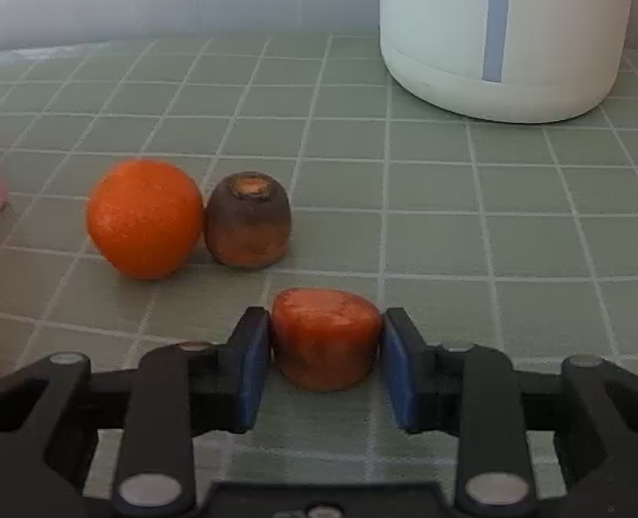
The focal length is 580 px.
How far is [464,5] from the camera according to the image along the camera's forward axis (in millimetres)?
222

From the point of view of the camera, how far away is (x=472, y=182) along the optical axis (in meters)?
0.226

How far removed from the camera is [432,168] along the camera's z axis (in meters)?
0.234

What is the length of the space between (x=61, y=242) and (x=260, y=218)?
0.083 m

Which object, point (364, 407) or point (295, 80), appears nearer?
point (364, 407)

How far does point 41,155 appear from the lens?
0.256 metres

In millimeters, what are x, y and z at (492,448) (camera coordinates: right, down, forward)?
(21, 24, 68)

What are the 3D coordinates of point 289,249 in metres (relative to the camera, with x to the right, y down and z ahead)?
(-0.010, -0.003, 0.203)

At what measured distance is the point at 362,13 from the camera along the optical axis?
0.356 meters

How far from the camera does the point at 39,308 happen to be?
0.605 feet

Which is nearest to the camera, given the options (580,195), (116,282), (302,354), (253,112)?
(302,354)

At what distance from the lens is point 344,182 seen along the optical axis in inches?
9.05

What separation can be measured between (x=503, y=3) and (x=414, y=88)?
0.213 feet

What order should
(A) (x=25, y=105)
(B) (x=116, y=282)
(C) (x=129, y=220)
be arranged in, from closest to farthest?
(C) (x=129, y=220), (B) (x=116, y=282), (A) (x=25, y=105)

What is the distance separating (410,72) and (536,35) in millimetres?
64

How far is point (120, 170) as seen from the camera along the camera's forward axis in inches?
7.11

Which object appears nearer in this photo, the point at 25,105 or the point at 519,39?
the point at 519,39

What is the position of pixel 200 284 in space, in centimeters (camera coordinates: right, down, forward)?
(-3.9, 0.9, 19.2)

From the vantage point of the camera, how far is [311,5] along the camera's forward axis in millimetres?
357

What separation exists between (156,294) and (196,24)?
258mm

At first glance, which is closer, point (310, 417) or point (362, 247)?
point (310, 417)

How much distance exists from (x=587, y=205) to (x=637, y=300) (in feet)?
0.165

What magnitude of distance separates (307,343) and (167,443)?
0.064 m
